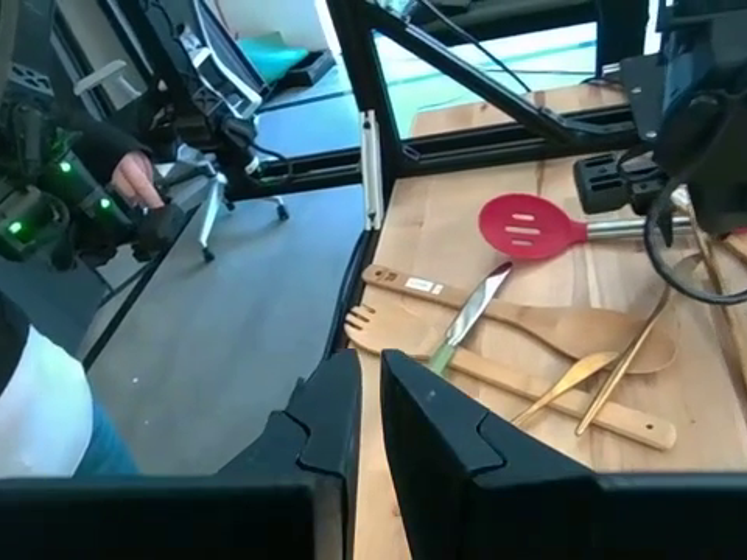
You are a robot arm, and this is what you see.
- Suppose the gripper slides to the right. Is it moving toward the small knife at <484, 293>?
- Yes
- Relative to the wooden utensil at <385, 327>, is the gripper on the right?
- No
